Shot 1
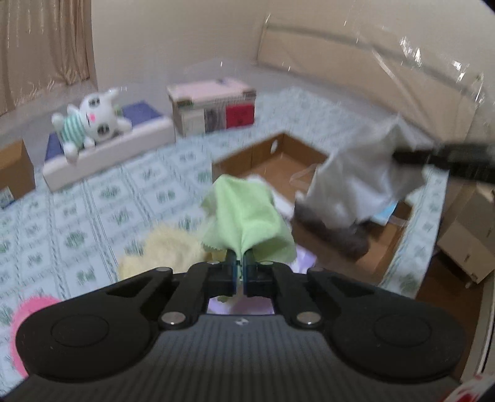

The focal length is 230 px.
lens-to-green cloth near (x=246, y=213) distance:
15 cm
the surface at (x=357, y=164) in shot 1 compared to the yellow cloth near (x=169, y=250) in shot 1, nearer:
the surface at (x=357, y=164) in shot 1
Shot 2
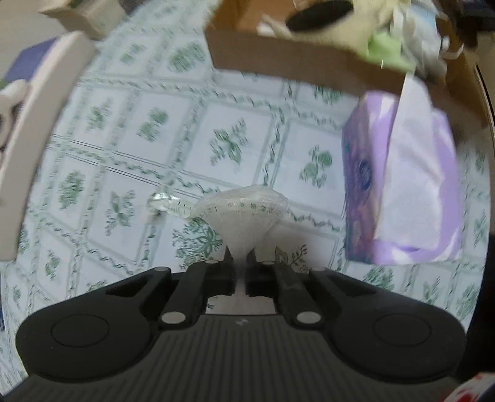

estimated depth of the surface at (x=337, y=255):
19 cm
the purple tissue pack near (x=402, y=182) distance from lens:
13 cm
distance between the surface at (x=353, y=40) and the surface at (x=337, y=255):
20 cm
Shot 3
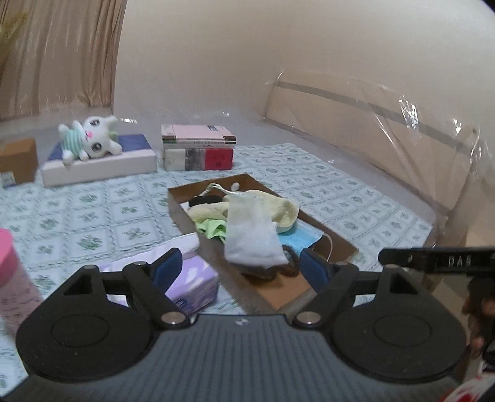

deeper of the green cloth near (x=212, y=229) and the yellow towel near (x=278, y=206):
the yellow towel
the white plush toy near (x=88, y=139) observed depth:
51 cm
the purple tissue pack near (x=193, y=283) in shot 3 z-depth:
26 cm
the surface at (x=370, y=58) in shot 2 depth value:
15 cm
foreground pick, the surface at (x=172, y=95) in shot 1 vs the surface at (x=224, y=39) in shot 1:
the surface at (x=172, y=95) in shot 1
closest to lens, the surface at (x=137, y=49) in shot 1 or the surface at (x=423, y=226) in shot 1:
the surface at (x=423, y=226) in shot 1
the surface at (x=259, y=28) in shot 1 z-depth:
143 cm
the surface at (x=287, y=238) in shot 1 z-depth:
15 cm
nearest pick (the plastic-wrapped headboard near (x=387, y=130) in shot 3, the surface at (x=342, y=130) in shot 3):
the plastic-wrapped headboard near (x=387, y=130) in shot 3
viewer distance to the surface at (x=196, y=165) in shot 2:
21 cm
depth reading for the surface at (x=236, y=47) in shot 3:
143 cm
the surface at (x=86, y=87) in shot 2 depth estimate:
24 cm
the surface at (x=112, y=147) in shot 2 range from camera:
22 cm
